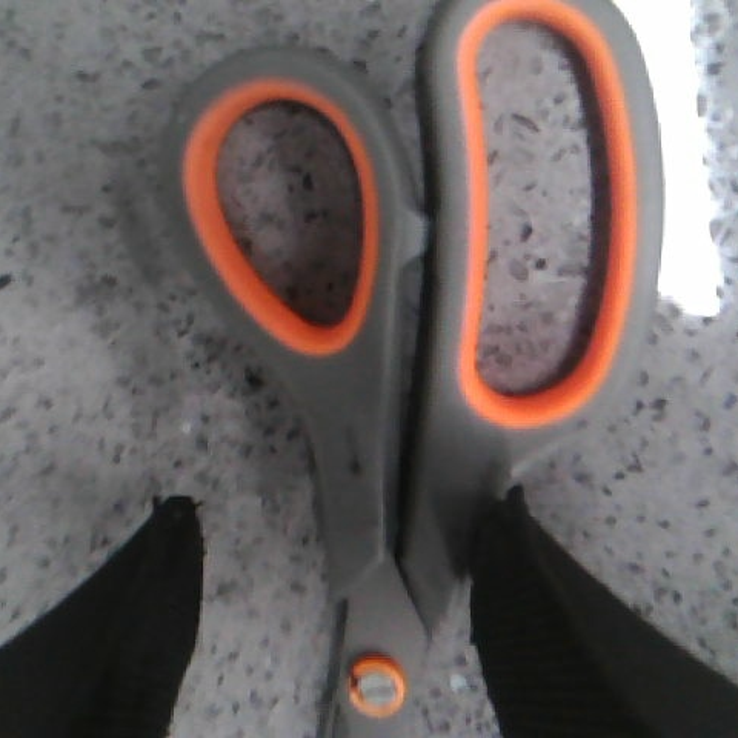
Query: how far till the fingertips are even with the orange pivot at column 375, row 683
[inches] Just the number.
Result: 0.3
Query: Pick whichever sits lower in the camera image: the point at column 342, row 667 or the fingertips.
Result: the point at column 342, row 667
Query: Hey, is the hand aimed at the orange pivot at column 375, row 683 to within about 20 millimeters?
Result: no
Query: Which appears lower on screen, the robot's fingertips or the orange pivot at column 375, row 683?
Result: the orange pivot at column 375, row 683
